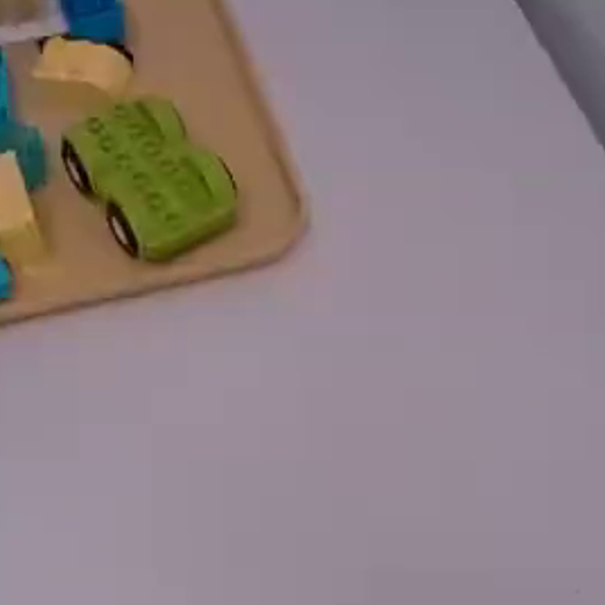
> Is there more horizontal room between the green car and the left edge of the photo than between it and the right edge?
no
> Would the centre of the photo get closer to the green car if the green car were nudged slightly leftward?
no
